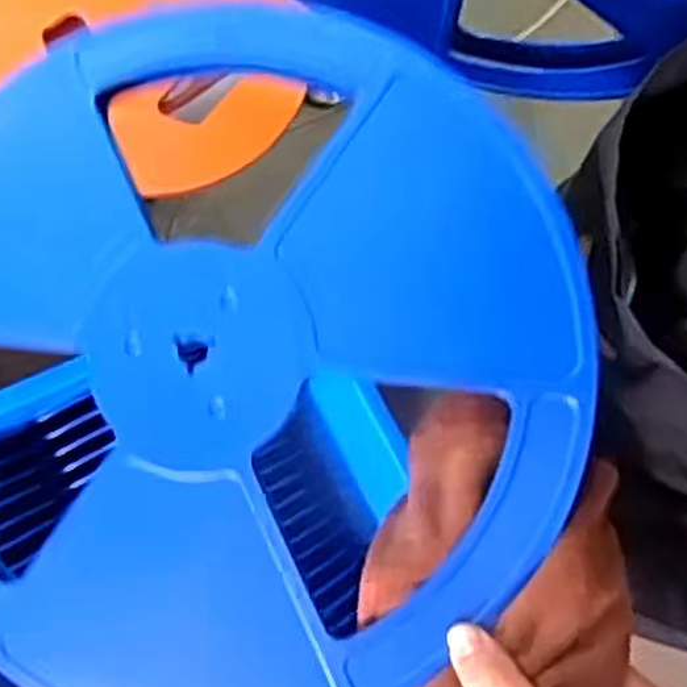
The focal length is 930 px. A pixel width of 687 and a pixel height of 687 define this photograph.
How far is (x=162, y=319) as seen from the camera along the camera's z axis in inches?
16.03

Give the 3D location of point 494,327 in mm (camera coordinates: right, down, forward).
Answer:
(59, -8, 405)

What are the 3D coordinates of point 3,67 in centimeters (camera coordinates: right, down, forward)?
(-28.3, -23.1, 72.5)

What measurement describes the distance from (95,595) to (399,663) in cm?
13.1

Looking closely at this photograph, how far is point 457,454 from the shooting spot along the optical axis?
16.50 inches

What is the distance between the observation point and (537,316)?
1.331 ft

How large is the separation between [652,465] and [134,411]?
0.225m

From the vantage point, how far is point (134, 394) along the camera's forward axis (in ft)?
1.332

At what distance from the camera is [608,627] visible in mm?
406

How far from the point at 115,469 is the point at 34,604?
0.069m

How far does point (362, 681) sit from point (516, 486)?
101 millimetres

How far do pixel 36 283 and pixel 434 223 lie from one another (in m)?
0.185

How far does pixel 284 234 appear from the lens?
409 millimetres

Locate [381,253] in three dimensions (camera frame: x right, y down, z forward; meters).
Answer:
(0.014, -0.040, 0.410)

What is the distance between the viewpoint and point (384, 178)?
417 millimetres

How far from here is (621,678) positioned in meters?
0.406

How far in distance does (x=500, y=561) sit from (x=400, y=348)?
94mm

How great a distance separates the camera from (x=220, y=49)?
425mm
